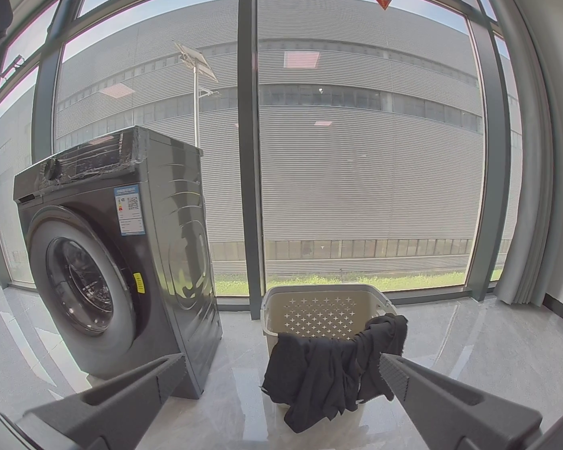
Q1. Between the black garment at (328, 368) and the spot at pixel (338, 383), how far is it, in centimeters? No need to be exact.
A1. 6 centimeters

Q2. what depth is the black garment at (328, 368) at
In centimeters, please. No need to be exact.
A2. 41 centimeters

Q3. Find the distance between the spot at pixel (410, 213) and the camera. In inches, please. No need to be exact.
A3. 42 inches

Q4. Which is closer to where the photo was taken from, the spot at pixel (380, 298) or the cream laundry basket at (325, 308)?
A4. The spot at pixel (380, 298)

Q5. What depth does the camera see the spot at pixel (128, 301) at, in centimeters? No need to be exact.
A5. 39 centimeters

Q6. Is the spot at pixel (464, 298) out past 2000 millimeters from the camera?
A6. No

